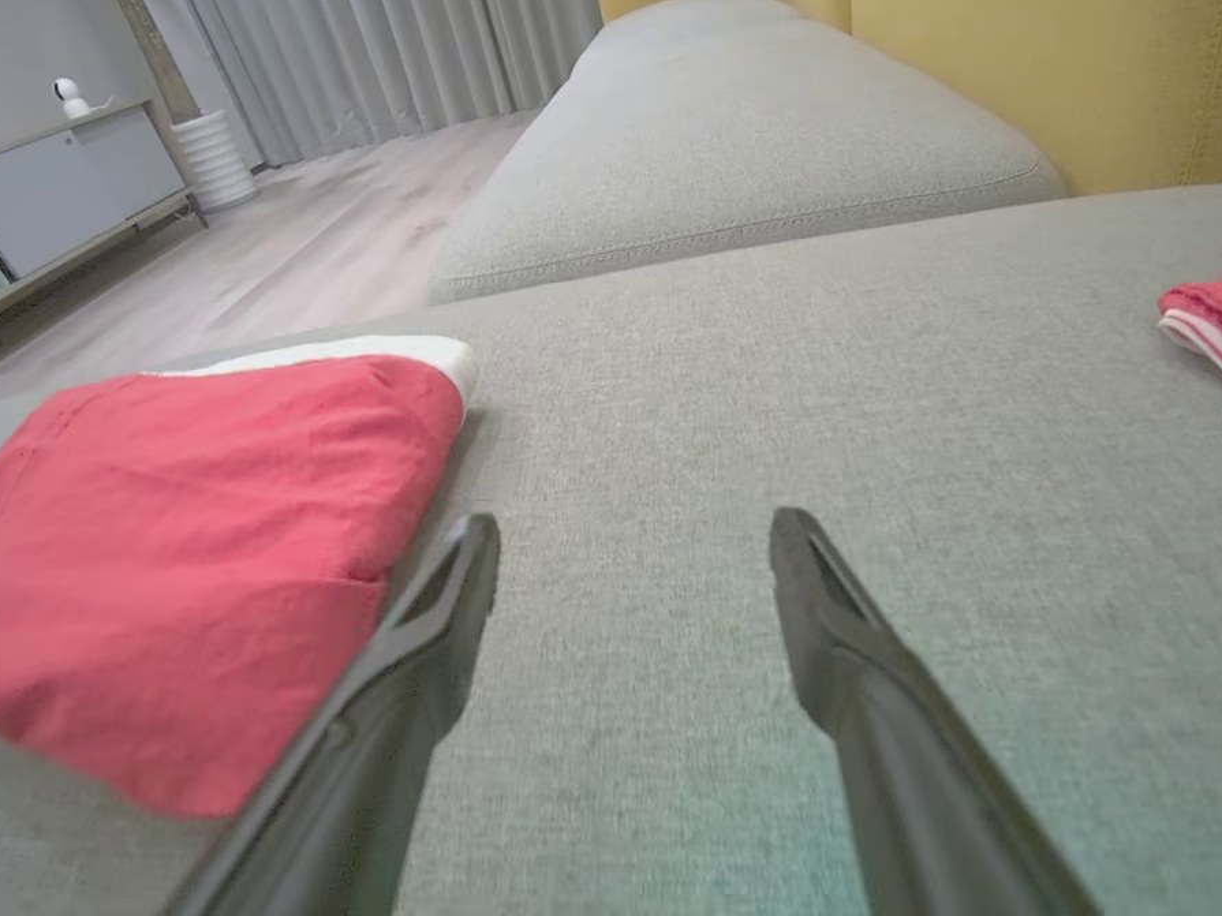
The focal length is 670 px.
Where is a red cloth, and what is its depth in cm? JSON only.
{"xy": [141, 599], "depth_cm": 16.6}
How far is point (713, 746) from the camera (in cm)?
14.9
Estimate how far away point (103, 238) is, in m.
2.218
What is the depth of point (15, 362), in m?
1.821
